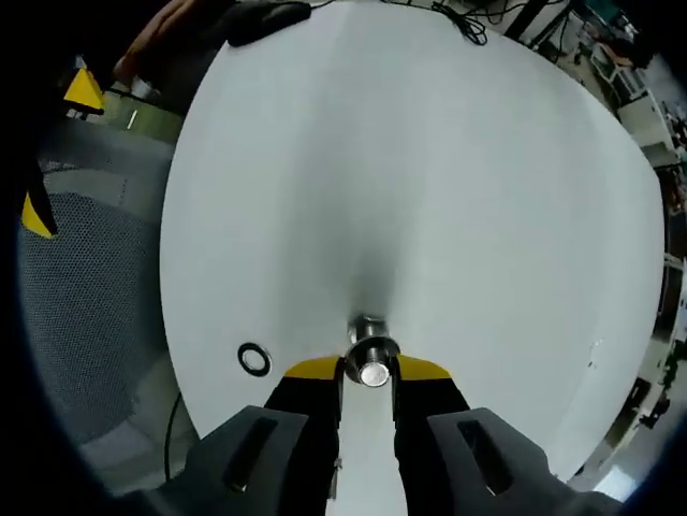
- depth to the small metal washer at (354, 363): 123 millimeters
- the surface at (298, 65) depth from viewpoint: 167 millimeters
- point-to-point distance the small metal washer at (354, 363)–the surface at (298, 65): 272 millimeters
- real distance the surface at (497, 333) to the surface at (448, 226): 113 millimeters
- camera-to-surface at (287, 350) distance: 177 millimeters
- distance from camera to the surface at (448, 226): 174 millimeters
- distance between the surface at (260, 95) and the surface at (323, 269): 185 millimeters
